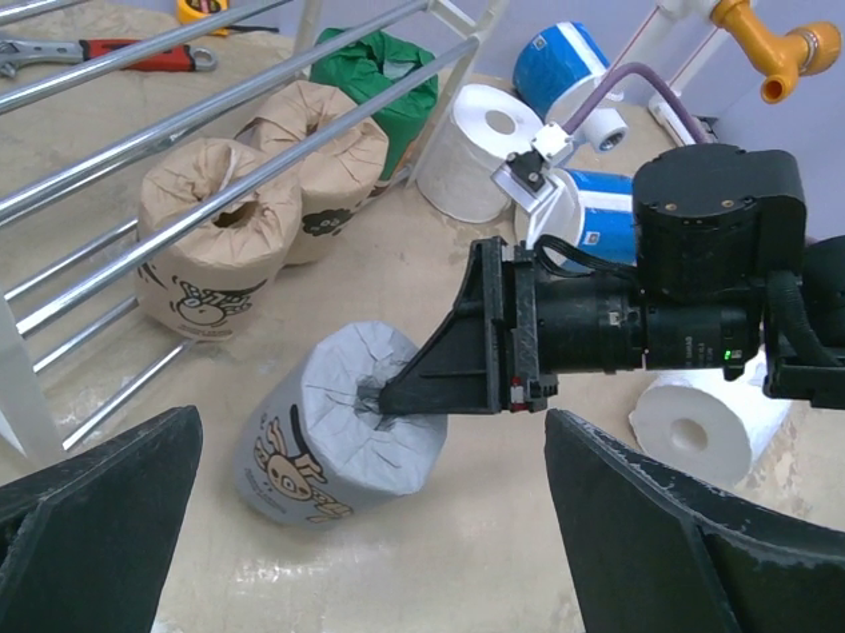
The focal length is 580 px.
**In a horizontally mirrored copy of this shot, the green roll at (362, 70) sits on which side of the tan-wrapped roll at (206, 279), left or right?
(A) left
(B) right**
A

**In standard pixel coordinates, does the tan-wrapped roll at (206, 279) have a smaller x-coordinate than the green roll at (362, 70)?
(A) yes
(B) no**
A

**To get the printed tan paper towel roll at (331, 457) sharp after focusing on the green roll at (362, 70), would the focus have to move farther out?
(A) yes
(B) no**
B

